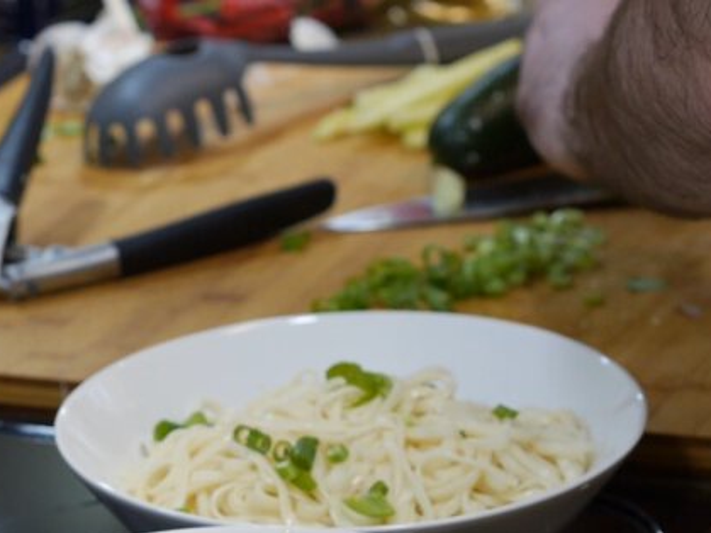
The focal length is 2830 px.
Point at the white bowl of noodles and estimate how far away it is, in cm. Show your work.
Position in the image: (401, 448)
Edge pixels: (55, 428), (640, 428)
Span in the image = 640 - 55 = 585 px
Physical span ~ 22.8 cm
Distance = focal length * physical span / span in the image = 2830 * 22.8 / 585 = 110.3 cm
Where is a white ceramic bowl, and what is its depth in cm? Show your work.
Position in the image: (375, 347)
Edge pixels: (65, 403), (645, 413)
Span in the image = sqrt((645 - 65)**2 + (413 - 403)**2) = 580 px
Physical span ~ 23.6 cm
Distance = focal length * physical span / span in the image = 2830 * 23.6 / 580 = 115.2 cm
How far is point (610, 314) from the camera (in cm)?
125.8
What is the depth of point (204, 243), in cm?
134.3
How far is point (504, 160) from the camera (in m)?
1.44
